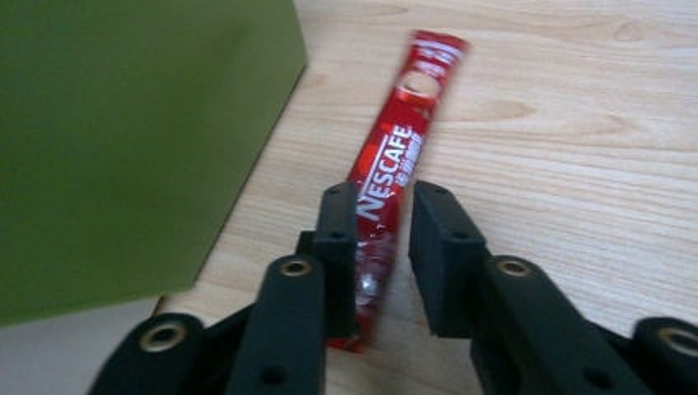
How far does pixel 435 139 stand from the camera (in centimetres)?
14.5

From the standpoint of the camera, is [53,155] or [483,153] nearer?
[53,155]

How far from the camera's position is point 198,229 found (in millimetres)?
118

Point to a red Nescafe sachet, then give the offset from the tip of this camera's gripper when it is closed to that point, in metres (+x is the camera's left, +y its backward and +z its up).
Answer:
(395,155), offset (-0.008, -0.012, 0.021)

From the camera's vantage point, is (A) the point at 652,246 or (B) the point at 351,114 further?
(B) the point at 351,114

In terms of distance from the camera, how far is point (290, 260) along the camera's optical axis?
0.072 metres

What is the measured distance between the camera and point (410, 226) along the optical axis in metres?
0.117

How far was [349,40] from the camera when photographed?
0.186 metres

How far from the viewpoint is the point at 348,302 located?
76 millimetres

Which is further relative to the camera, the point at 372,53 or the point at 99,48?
the point at 372,53

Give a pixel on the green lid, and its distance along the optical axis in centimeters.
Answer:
[124,140], 8.4 centimeters

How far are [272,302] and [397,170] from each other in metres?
0.074

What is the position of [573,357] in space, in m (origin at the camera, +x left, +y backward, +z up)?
(-0.031, -0.048, -0.022)

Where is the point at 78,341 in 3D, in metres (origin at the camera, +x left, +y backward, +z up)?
(0.078, -0.103, -0.042)

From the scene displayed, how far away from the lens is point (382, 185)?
120 millimetres

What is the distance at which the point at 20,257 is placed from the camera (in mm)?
67

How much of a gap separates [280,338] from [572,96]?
0.154 m

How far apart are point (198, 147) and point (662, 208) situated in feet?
0.498

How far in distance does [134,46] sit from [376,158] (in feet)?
0.248
